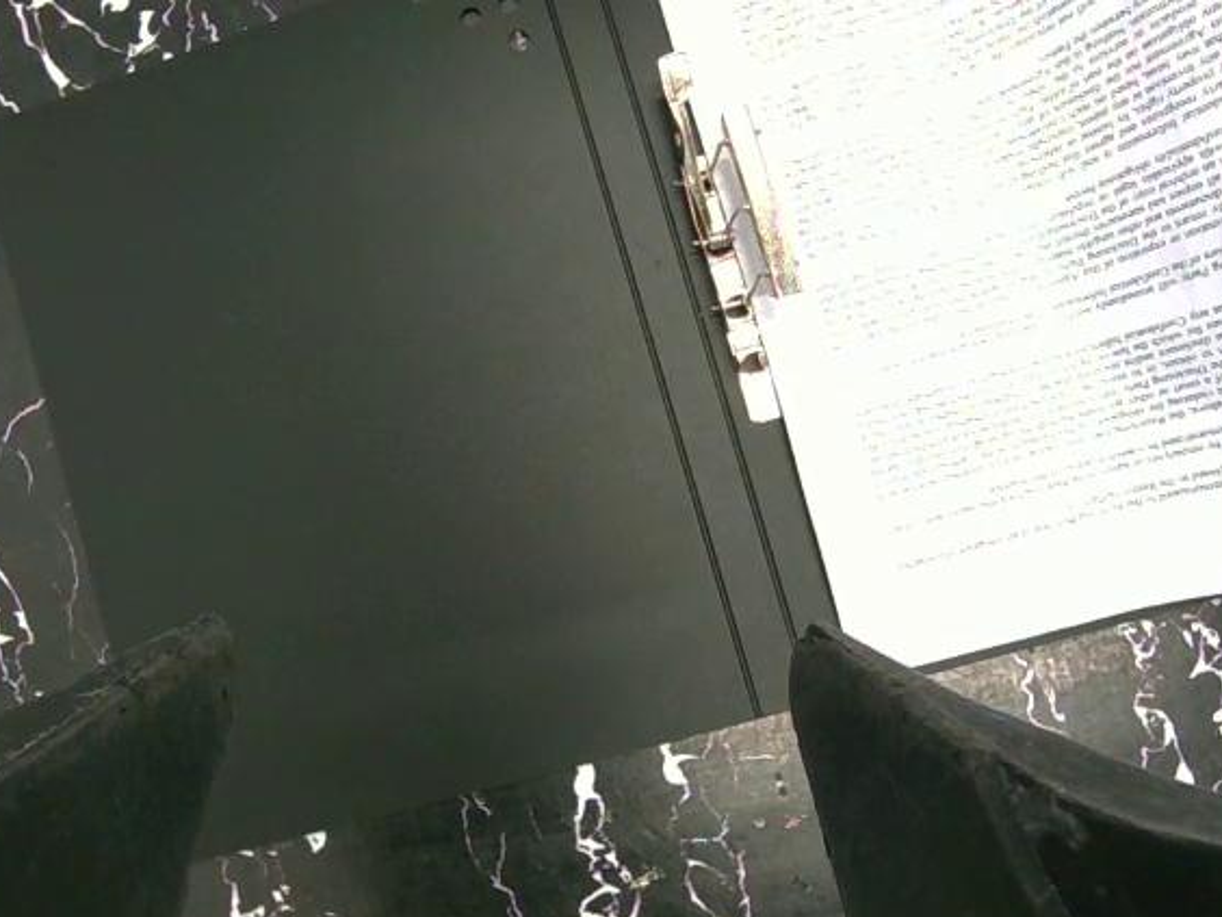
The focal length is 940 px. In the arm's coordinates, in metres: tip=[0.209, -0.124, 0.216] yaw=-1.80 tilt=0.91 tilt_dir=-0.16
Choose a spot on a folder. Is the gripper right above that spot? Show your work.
Folder: pixel (397, 250)
Going straight down, the gripper lands at: (567, 591)
Offset right in the image ≈ -0.064 m
Offset up in the image ≈ 0.129 m
Image right, in the arm's axes = (cos(yaw), sin(yaw)) = (cos(-1.80), sin(-1.80)) = (-0.227, -0.974)
Image up, in the arm's axes = (-sin(yaw), cos(yaw)) = (0.974, -0.227)
Move = offset right × image right + offset up × image up = -0.064 × (-0.227, -0.974) + 0.129 × (0.974, -0.227) = (0.140, 0.033) m
Target = tip + move = (0.209, -0.124) + (0.140, 0.033) = (0.349, -0.091) m
Distance to move = √(0.140² + 0.033²) = 0.144 m
Lined up (within 0.02 m)? 0.144 ≥ 0.02, so no
